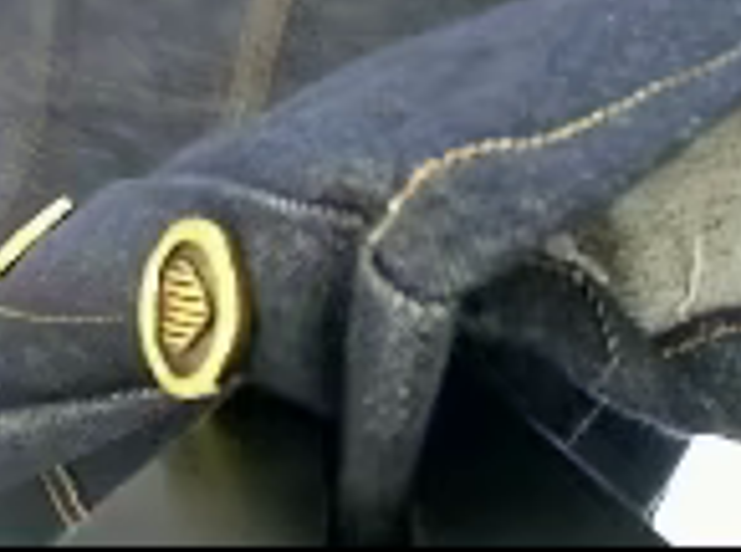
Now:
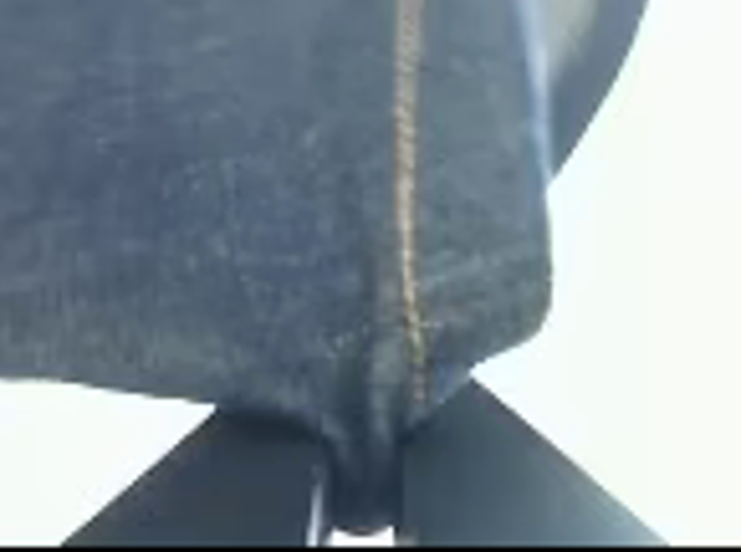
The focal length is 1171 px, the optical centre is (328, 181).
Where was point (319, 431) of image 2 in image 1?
on the gripper
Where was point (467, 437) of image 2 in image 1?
on the gripper
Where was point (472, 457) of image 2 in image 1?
on the gripper
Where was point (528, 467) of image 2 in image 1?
on the gripper
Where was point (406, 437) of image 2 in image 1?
on the gripper
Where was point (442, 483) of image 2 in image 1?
on the gripper
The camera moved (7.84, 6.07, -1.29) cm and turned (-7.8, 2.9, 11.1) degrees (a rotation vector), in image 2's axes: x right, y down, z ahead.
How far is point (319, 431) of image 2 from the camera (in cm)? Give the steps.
Match in image 1: it moves with the camera, so can't triangulate
Depth ≈ 12.7 cm
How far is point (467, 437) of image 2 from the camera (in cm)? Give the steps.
Match in image 1: it moves with the camera, so can't triangulate
Depth ≈ 12.4 cm
